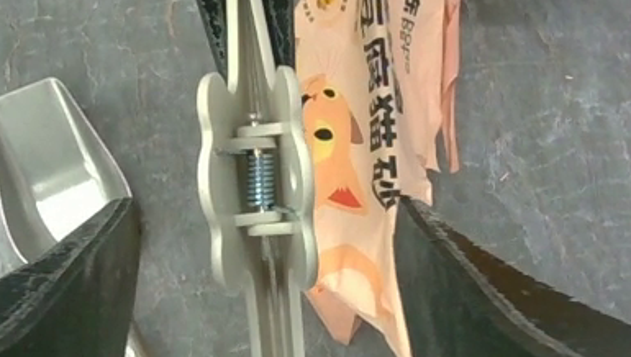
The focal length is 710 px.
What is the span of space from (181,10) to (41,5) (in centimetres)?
10.6

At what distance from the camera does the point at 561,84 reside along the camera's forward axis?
0.577 meters

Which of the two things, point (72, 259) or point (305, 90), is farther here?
point (305, 90)

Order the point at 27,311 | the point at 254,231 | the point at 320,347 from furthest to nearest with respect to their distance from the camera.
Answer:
the point at 320,347
the point at 254,231
the point at 27,311

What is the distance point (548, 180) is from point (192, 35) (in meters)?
0.295

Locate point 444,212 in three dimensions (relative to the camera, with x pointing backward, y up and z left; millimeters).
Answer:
(-533, -24, -95)

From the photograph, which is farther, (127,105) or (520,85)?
(520,85)

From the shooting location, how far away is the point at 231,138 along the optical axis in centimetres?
14.9

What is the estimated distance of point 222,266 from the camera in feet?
0.467

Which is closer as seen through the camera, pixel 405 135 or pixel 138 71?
pixel 405 135

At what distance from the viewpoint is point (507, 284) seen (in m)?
0.100

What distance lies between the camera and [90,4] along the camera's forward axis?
0.528 m

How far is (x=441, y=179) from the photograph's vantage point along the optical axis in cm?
53.9

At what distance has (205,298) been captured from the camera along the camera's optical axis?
0.488m

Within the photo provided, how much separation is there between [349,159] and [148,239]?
0.563 ft

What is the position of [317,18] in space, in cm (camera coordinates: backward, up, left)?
(-43.0, 9.8, -0.1)

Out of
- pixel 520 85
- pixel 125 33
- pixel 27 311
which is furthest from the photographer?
pixel 520 85

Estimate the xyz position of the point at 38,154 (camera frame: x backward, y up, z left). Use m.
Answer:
(-0.479, 0.016, 0.192)

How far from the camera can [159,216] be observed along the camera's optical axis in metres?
0.496

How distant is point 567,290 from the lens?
0.534m

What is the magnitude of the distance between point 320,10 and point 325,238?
139mm

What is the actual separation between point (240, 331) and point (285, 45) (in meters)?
0.341

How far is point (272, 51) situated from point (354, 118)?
228mm
